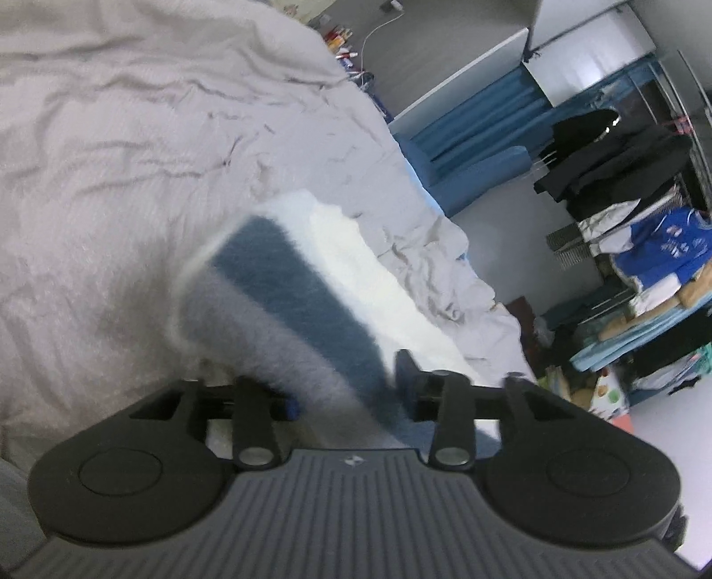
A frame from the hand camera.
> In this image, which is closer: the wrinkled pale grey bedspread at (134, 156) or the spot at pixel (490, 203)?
The wrinkled pale grey bedspread at (134, 156)
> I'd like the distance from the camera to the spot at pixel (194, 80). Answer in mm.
359 mm
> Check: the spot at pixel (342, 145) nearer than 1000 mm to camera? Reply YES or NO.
YES
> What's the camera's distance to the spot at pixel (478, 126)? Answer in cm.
202.7 cm
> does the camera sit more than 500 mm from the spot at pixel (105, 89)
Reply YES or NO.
NO
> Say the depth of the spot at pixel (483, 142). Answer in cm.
203.0 cm
